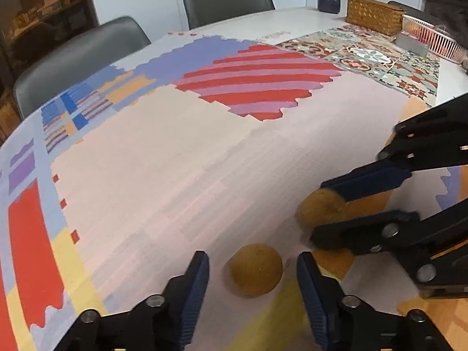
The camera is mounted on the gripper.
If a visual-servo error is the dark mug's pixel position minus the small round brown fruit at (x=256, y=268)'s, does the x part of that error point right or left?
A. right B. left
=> A. right
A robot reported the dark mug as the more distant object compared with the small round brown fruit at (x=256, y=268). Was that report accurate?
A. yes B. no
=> A. yes
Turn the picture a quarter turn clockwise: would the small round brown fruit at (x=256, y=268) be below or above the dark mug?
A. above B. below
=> A. above
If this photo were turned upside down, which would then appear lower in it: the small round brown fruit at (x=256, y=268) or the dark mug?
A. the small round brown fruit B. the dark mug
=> B. the dark mug
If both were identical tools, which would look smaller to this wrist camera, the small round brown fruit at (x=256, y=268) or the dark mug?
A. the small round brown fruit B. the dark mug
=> B. the dark mug
